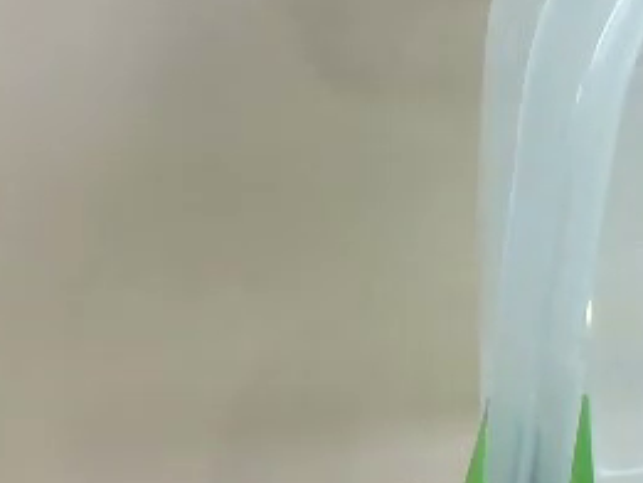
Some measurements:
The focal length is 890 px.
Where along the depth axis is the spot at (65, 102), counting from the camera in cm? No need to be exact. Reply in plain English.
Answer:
The range from the camera to the spot at (65, 102) is 31 centimeters.
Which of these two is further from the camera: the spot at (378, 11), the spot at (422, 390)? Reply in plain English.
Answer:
Seen from the camera, of the spot at (378, 11) and the spot at (422, 390) the further one is the spot at (422, 390).
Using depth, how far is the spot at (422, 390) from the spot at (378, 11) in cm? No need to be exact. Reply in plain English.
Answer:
The spot at (422, 390) and the spot at (378, 11) sit about 16 centimeters from each other.
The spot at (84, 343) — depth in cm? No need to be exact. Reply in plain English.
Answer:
In this image, the depth of the spot at (84, 343) is roughly 35 centimeters.
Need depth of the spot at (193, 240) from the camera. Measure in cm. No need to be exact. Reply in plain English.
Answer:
The spot at (193, 240) is at a depth of 34 centimeters.
